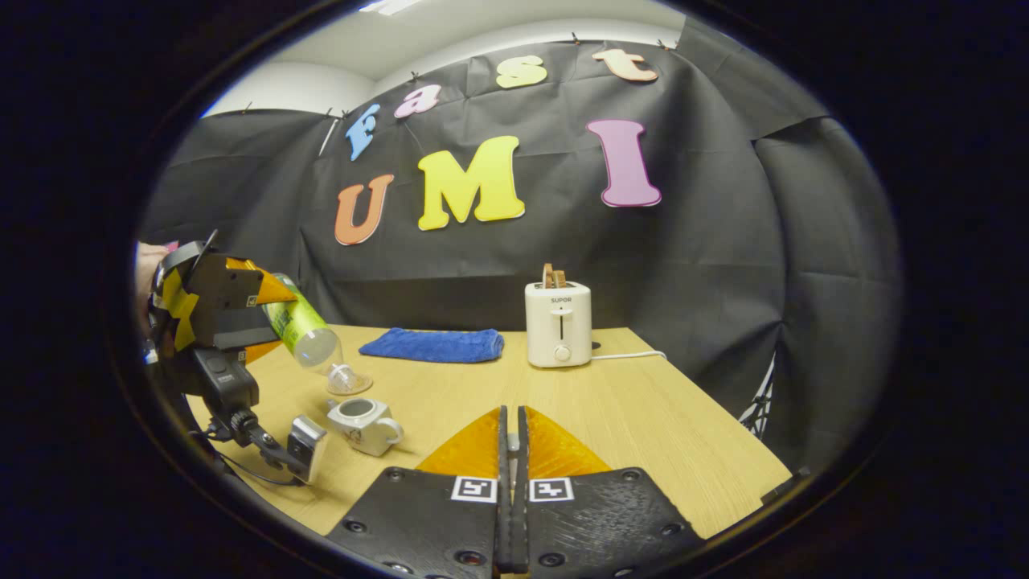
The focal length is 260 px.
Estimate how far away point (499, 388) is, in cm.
40.0
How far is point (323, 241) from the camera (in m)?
0.856
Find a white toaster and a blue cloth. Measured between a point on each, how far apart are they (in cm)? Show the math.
White toaster: at (559, 310), depth ≈ 44.7 cm
Blue cloth: at (430, 346), depth ≈ 57.7 cm
Difference across the image ≈ 30.3 cm
Depth difference = 57.7 - 44.7 = 13.0 cm
Straight-line distance = √(difference across the image² + depth difference²) = √(30.3² + 13.0²) = 33.0 cm
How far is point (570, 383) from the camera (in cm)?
40.0
